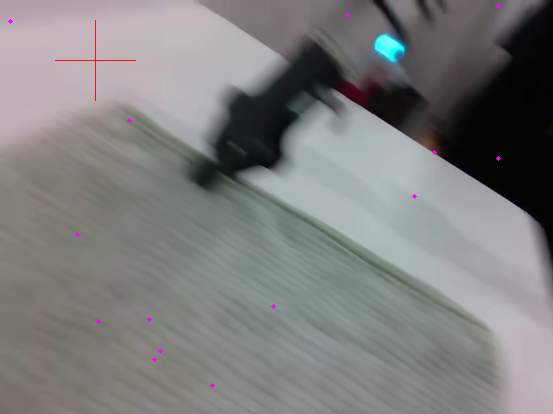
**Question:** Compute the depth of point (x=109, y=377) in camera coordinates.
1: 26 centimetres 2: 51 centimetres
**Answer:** 1: 26 centimetres

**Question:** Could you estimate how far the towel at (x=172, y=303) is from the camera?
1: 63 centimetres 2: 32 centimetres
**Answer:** 2: 32 centimetres

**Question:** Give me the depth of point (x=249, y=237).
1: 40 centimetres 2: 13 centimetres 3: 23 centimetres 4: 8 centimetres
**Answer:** 1: 40 centimetres

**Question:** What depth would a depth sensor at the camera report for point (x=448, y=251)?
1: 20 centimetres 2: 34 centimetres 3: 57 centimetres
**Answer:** 3: 57 centimetres

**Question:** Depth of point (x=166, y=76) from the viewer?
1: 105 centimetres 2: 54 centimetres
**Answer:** 2: 54 centimetres

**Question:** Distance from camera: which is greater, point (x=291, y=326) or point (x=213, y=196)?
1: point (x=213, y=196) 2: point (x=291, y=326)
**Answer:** 1: point (x=213, y=196)

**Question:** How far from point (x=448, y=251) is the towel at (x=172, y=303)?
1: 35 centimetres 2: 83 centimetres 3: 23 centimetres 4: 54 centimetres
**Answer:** 1: 35 centimetres

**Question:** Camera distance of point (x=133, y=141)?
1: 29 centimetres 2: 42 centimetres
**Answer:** 2: 42 centimetres

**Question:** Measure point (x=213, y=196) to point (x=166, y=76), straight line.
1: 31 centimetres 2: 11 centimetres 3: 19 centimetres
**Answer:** 3: 19 centimetres

